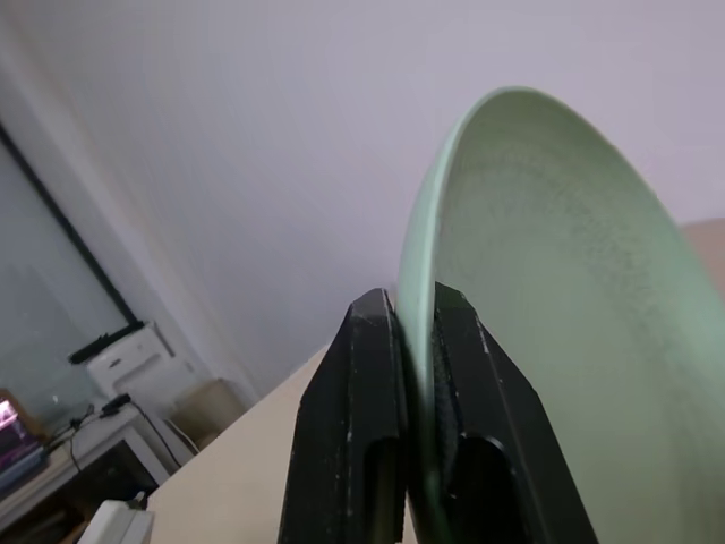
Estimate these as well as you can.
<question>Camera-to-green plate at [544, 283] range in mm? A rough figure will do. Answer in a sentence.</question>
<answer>The distance between the lens and the green plate at [544, 283] is 160 millimetres.</answer>
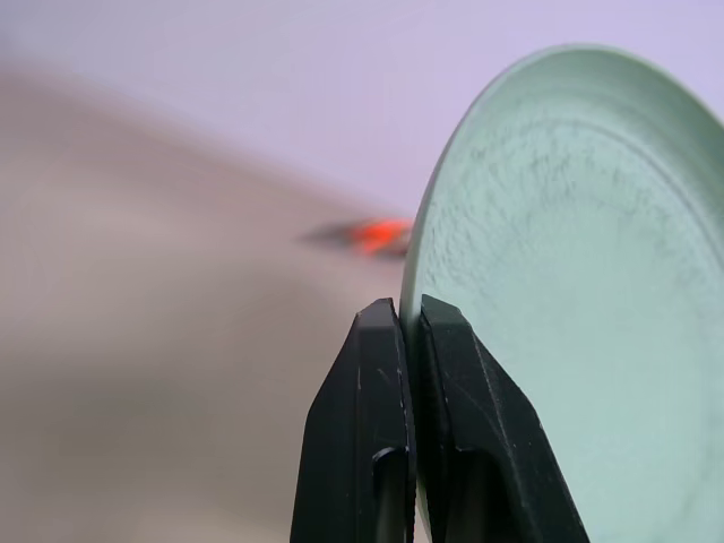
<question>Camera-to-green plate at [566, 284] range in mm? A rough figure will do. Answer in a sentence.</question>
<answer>The distance between the lens and the green plate at [566, 284] is 140 millimetres.</answer>
